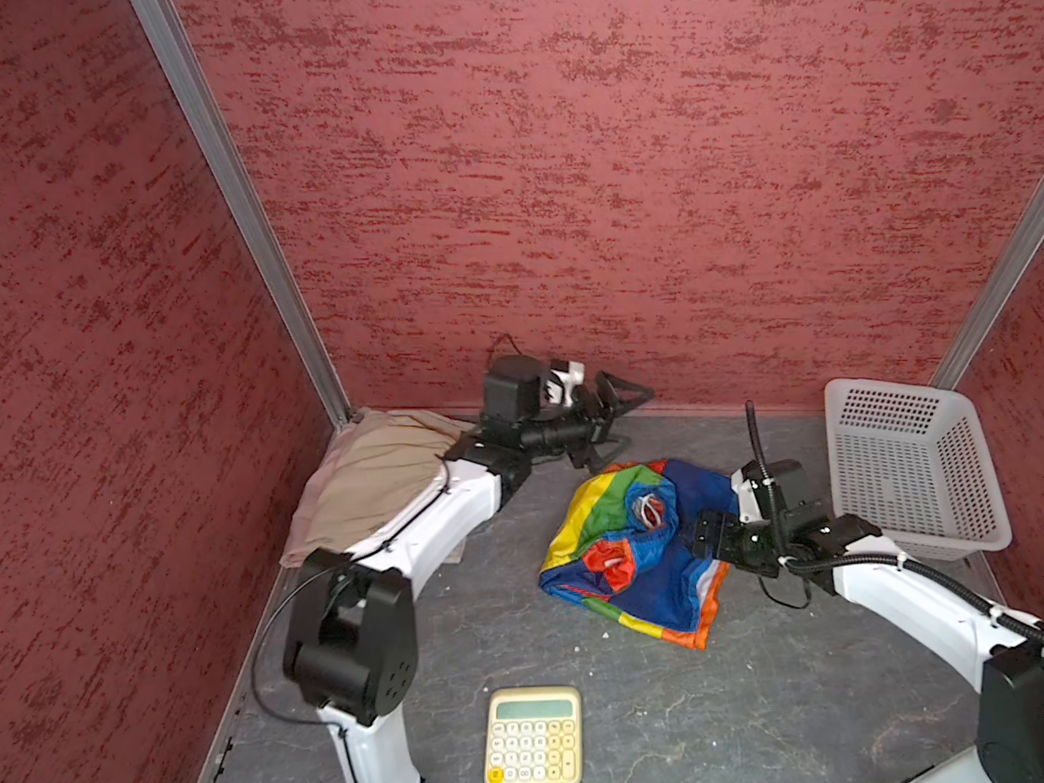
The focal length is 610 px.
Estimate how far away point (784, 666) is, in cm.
91.2
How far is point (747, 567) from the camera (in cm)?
81.0
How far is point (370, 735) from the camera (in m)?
0.532
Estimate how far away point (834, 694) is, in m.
0.885
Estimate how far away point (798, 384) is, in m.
1.224
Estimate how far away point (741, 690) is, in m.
0.888
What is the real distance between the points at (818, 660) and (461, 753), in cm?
53.1
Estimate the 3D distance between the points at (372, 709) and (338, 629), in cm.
7.3
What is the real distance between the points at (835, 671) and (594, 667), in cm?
36.2
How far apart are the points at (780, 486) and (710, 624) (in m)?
0.317
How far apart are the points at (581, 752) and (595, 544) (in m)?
0.299
